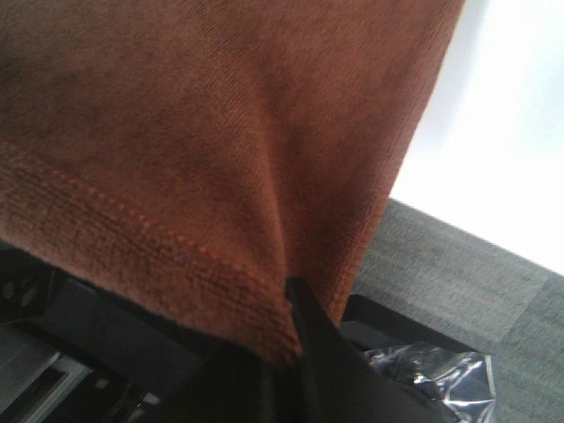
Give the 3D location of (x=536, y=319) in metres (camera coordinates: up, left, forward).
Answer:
(-0.258, -0.607, 1.097)

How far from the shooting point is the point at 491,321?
111.6cm

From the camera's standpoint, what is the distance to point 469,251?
1.074 metres

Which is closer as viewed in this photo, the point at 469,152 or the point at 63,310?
the point at 469,152

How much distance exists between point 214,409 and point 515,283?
3.826 ft

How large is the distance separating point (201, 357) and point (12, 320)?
14.7cm

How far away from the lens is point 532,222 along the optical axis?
23.8 cm

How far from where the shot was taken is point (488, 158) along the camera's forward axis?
23.0 centimetres

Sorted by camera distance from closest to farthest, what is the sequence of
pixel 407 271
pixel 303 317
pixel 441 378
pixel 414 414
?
1. pixel 414 414
2. pixel 303 317
3. pixel 441 378
4. pixel 407 271

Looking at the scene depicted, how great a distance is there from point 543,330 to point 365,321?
1.055 meters

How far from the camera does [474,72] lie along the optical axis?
0.217m

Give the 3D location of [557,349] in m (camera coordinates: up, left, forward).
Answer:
(-0.334, -0.668, 1.117)

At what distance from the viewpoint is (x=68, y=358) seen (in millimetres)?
407

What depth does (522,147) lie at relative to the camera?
0.737ft

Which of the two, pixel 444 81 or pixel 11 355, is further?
pixel 11 355

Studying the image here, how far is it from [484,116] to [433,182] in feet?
0.134

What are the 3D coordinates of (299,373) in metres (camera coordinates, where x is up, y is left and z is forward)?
(-0.028, -0.003, 0.079)

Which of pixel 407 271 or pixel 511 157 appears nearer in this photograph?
pixel 511 157

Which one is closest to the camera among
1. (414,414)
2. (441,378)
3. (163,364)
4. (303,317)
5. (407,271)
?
(414,414)

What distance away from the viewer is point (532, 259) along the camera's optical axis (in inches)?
9.67

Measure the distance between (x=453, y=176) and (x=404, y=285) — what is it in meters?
0.945

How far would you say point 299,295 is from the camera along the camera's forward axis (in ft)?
0.348
